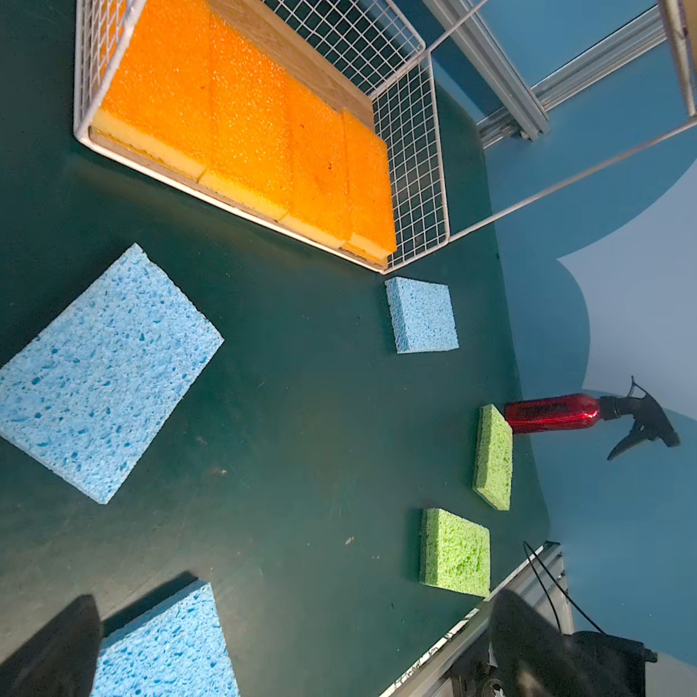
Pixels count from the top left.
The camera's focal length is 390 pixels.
Reading the photo as a north-up map, which of the orange sponge at pixel (x=153, y=114) or the green sponge at pixel (x=455, y=541) would you reach first when walking in from its southern edge?

the green sponge

Which way would a fan aimed from the orange sponge at pixel (x=153, y=114) at the green sponge at pixel (x=455, y=541) push the air, left or right as seen by the camera?

right

Consider two claims. First: the orange sponge at pixel (x=153, y=114) is farther from the lens than the green sponge at pixel (x=455, y=541). Second: the green sponge at pixel (x=455, y=541) is farther from the lens than the orange sponge at pixel (x=153, y=114). Which one is wrong, the second claim or the first claim?

the first claim

Which vertical rule-of-thirds line is the green sponge at pixel (x=455, y=541) nearer to: left or right?

right

Would a camera move just long enough to touch the light blue sponge at pixel (x=416, y=301) be too short to touch the orange sponge at pixel (x=153, y=114)?

no

If pixels are streamed from the bottom row upward, does the orange sponge at pixel (x=153, y=114) arrive before the green sponge at pixel (x=455, y=541)?

no

